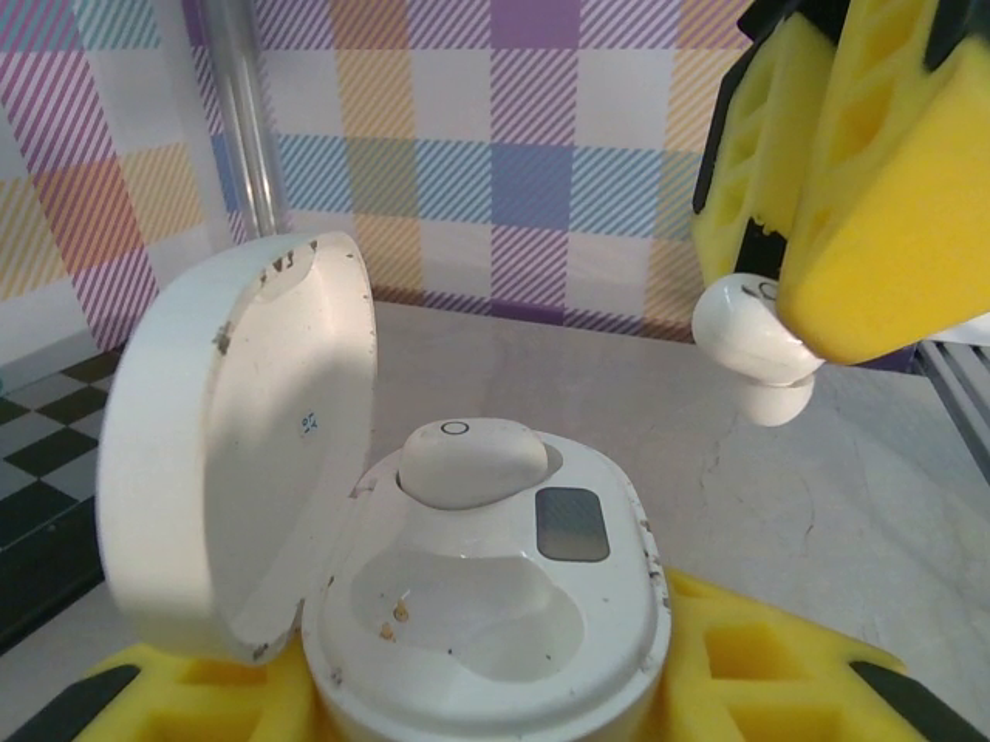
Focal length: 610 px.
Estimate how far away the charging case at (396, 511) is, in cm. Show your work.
Real span: about 5.4 cm
Opposite edges: (116, 376), (668, 642)
Apparent span = sqrt((668 - 116)^2 + (642 - 376)^2) = 613 px
Depth = focal length * real span / apparent span = 610 * 5.4 / 613 = 5.4 cm
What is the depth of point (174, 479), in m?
0.043
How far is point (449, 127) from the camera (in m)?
0.645
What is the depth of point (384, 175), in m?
0.695
